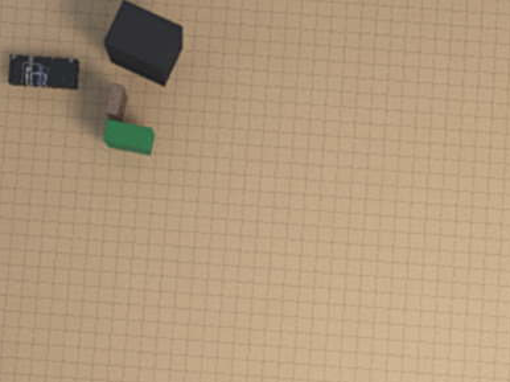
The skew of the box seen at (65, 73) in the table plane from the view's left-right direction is 4°.
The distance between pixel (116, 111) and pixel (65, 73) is 9.9 cm.
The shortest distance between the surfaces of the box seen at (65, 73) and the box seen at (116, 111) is 4.6 cm.
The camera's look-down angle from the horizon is 83°.
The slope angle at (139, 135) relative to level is 0°.
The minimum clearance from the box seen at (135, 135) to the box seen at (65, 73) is 6.1 cm.
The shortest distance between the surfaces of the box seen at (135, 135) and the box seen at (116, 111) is 0.6 cm.
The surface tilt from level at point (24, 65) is 0°.
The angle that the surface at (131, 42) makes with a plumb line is 90°.
